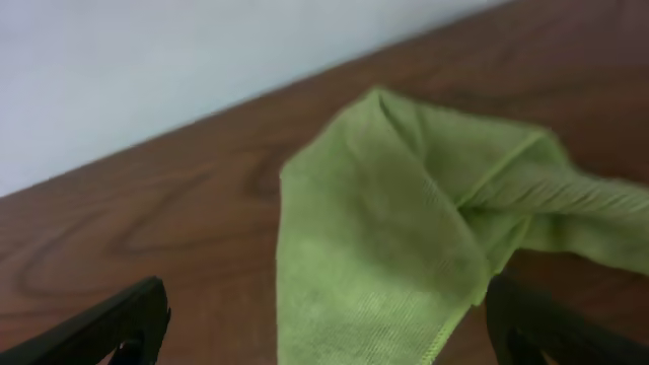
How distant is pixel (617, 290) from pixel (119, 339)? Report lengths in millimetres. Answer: approximately 220mm
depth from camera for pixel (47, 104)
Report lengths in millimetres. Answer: approximately 289mm
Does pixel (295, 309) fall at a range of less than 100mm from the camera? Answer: no
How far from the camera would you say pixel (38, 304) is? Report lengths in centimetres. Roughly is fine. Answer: approximately 28cm
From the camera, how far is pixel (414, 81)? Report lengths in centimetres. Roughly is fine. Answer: approximately 26cm
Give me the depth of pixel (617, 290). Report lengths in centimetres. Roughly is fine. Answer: approximately 17cm
